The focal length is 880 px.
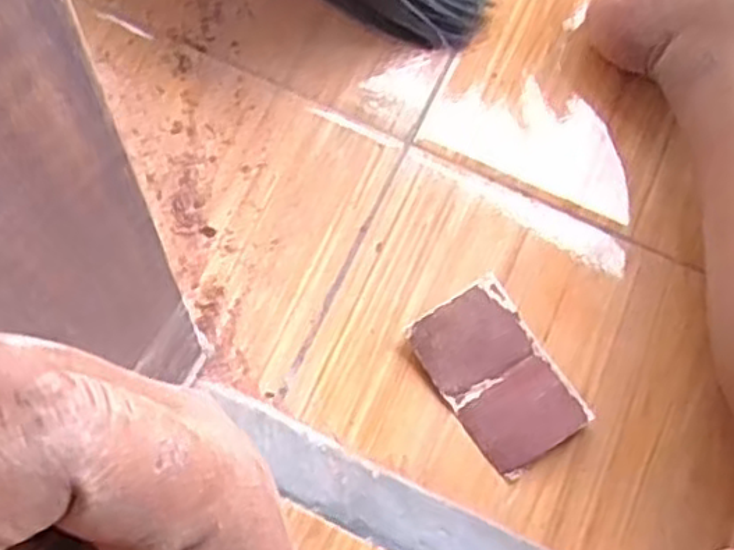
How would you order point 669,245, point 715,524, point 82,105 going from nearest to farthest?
1. point 82,105
2. point 715,524
3. point 669,245

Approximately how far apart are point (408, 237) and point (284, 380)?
0.114m

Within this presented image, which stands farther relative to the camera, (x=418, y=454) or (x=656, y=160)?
(x=656, y=160)

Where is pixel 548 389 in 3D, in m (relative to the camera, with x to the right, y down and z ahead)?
(0.100, 0.064, 0.499)

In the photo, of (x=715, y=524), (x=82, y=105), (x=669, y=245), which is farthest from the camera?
(x=669, y=245)

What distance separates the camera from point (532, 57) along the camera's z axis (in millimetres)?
579

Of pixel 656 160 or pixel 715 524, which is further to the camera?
pixel 656 160

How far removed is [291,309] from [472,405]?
0.115m

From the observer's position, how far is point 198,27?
0.565m

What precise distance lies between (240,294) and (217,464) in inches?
13.90

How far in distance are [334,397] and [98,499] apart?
0.361m

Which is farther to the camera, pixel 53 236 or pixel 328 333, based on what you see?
pixel 328 333

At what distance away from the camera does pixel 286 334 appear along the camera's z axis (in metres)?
0.502

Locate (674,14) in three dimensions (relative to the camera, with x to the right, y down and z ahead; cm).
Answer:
(17.6, -15.0, 52.3)

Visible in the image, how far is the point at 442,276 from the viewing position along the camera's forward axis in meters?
0.523

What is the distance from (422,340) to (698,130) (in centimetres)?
19.5

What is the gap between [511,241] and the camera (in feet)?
1.747

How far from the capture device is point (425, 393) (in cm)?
49.5

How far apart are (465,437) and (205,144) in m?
0.233

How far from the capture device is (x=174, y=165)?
0.529 meters

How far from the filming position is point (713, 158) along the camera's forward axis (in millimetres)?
497

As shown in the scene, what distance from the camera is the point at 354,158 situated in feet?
1.779

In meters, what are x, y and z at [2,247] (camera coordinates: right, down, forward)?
(-0.082, -0.006, 0.193)
